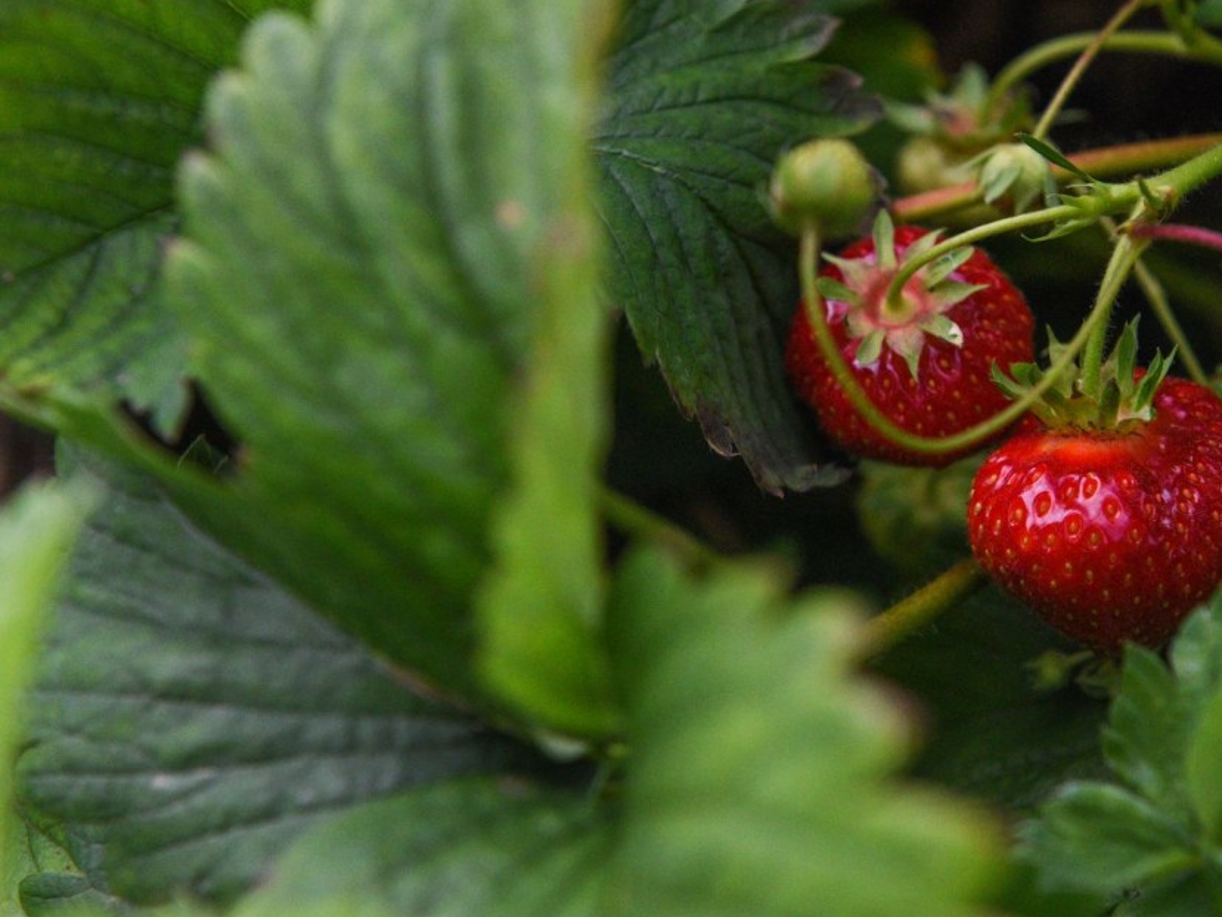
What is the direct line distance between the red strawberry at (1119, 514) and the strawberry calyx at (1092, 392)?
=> 1.5cm.
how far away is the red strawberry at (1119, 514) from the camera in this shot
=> 24.4cm.
